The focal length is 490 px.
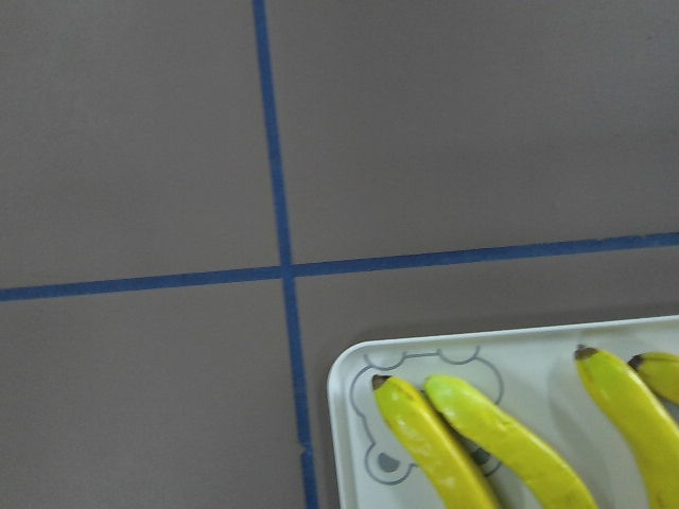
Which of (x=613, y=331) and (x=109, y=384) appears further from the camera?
(x=109, y=384)

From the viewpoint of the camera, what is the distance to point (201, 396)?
1.258ft

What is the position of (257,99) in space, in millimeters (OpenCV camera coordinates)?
(-65, -124, 385)

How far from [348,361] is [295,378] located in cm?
4.4

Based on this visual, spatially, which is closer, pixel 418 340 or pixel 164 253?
pixel 418 340

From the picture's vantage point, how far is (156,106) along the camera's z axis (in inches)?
15.35

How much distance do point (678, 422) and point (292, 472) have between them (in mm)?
282

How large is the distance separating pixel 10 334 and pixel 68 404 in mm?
74

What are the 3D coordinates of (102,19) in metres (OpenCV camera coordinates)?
(-0.191, -0.191, 0.394)

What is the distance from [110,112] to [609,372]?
1.371 feet

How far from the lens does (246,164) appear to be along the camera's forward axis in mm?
385

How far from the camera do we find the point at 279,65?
1.263ft

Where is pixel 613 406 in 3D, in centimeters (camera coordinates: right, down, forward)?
(18.7, 10.2, 33.6)

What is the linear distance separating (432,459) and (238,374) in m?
0.156

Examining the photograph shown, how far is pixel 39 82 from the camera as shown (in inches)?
15.60

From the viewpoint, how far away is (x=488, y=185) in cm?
37.4

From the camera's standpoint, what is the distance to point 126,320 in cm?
38.8

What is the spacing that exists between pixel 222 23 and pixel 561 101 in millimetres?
269

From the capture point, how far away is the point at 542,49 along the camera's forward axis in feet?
1.224

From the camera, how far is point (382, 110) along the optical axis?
1.245 feet

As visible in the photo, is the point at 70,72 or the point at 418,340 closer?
the point at 418,340
